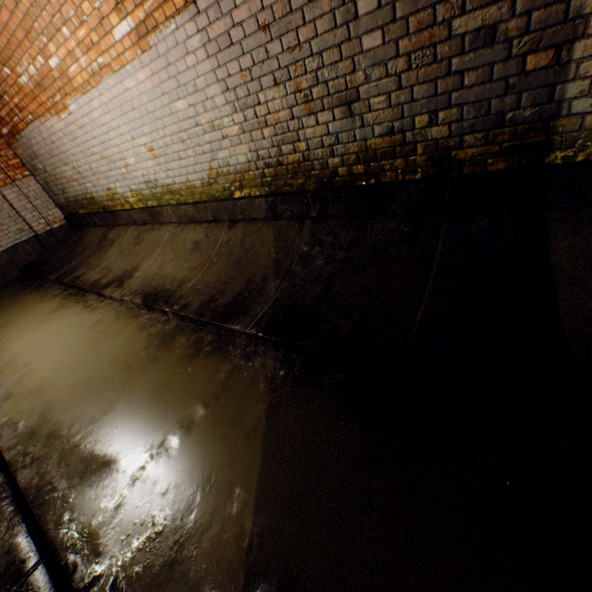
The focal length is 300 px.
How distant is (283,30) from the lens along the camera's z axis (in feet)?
7.32

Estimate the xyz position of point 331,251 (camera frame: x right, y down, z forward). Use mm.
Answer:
(328, -413, 2723)

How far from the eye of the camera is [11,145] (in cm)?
617

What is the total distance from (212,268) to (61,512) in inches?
93.8

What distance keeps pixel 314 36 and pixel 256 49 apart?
0.55m

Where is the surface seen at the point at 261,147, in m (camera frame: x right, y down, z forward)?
(-0.35, -1.50, 3.00)

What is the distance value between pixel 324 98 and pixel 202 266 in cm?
221

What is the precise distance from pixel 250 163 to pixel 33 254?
6.79 meters

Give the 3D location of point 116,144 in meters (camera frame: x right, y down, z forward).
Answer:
(-2.59, -2.18, 4.26)

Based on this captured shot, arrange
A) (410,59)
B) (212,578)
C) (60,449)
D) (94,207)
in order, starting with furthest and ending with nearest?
(94,207)
(60,449)
(410,59)
(212,578)

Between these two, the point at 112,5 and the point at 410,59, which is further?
the point at 112,5

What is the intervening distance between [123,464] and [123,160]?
4.24 meters

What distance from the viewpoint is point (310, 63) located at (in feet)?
7.48

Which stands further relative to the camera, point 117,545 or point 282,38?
point 282,38

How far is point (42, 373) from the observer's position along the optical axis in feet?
10.3

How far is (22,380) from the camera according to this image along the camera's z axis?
3.14 meters

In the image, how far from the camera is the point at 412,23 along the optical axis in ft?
6.04

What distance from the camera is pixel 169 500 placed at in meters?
1.66

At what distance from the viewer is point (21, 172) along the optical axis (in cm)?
635

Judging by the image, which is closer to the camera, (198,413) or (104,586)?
(104,586)

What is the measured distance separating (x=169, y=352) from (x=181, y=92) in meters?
2.67

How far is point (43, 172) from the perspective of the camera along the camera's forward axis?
6.23m

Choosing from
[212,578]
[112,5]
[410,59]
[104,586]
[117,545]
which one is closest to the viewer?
[212,578]
